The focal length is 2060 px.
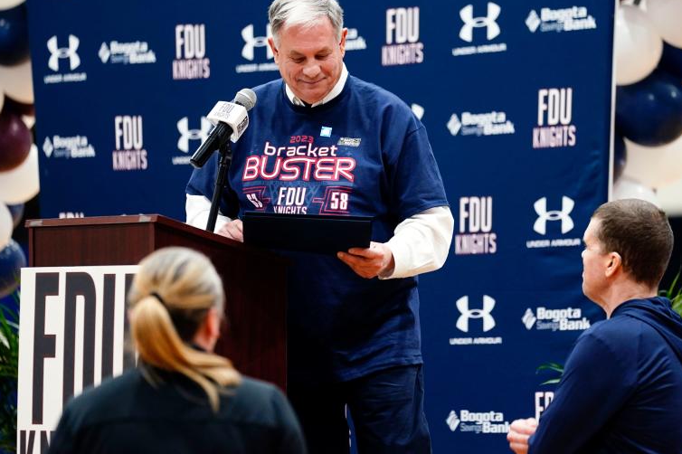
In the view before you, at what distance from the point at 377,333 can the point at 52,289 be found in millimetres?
1090

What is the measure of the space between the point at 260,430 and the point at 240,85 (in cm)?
799

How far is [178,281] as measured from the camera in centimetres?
334

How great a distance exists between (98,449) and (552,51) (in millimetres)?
7053

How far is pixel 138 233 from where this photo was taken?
4583 mm

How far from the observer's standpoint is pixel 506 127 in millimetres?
10311

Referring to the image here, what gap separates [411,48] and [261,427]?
7.42 meters

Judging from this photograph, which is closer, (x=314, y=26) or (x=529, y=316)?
(x=314, y=26)

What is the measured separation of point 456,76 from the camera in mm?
10516

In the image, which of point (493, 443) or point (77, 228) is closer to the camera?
point (77, 228)

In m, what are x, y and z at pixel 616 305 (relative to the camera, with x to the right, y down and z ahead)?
(0.68, 0.19, 5.08)

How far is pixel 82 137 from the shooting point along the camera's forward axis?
11726 mm

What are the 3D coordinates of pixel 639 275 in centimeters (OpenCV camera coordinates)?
(73, 12, 502)

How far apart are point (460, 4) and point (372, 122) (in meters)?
4.95

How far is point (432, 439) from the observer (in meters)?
10.5

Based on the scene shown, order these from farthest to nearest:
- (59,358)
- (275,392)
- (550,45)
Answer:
(550,45) > (59,358) > (275,392)

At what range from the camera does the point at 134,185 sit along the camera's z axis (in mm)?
11543

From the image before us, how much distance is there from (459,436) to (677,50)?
2248 millimetres

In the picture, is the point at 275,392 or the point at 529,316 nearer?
the point at 275,392

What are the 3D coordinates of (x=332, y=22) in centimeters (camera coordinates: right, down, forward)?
(-2, -55, 557)

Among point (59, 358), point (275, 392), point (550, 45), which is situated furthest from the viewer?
point (550, 45)

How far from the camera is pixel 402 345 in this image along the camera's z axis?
555 centimetres

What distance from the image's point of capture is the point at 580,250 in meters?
10.0
